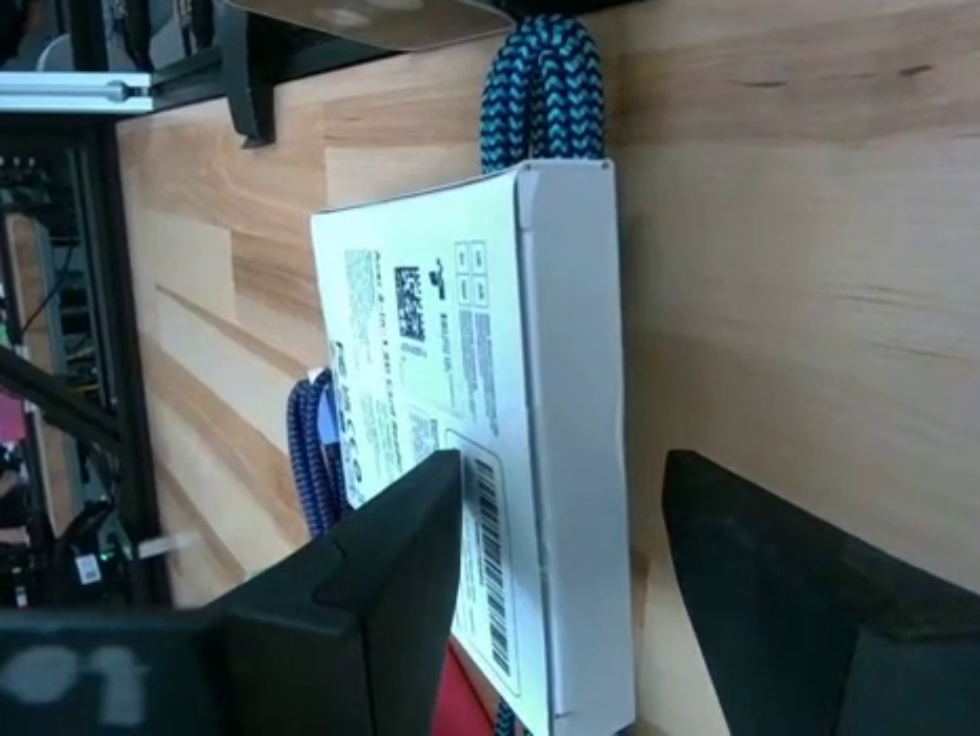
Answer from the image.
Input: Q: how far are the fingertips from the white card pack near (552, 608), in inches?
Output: 0.8 inches
